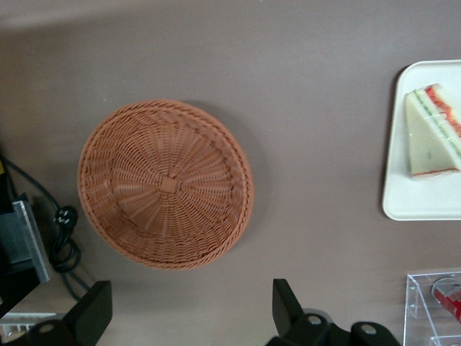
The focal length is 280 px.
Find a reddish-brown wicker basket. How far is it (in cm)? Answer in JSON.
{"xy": [166, 180], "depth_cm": 49.2}
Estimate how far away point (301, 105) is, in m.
0.459
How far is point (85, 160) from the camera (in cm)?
45.4
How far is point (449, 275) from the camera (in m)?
0.523
